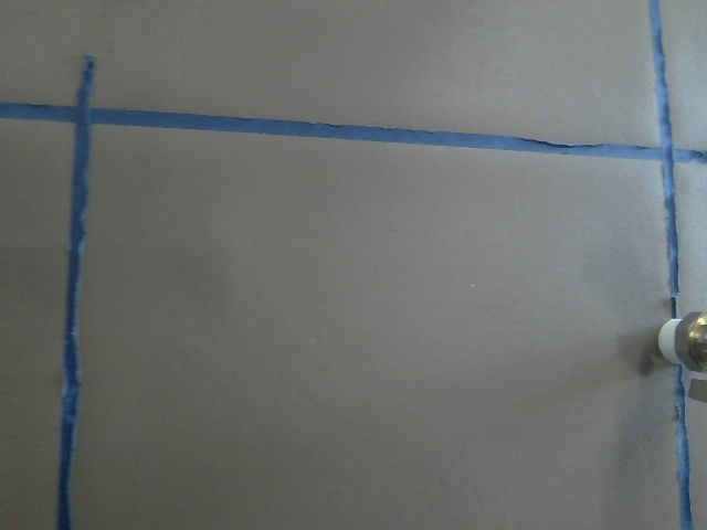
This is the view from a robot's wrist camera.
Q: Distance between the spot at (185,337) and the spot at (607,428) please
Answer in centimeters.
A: 28.7
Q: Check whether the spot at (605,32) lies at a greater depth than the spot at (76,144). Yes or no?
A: yes
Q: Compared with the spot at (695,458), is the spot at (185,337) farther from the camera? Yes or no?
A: no
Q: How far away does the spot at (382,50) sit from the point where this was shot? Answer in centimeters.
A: 34.8
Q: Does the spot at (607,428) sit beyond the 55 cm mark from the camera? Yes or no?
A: no
